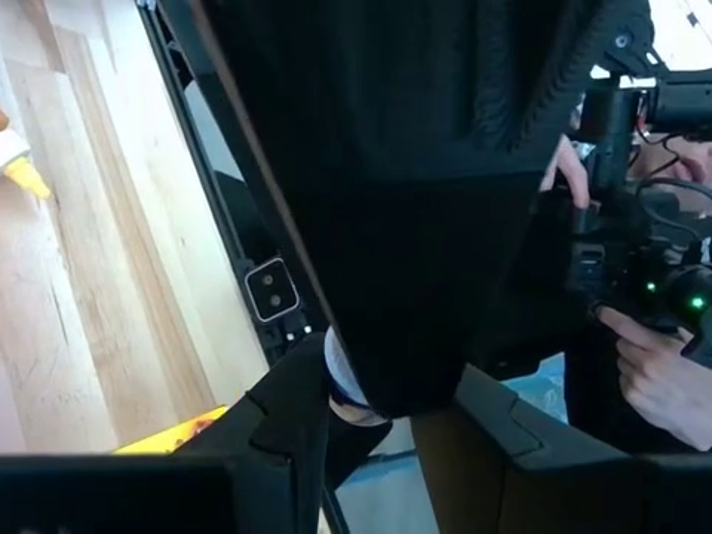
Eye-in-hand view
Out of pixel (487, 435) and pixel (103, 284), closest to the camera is pixel (487, 435).
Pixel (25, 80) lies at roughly 32 centimetres from the camera.
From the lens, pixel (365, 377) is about 6 centimetres away.
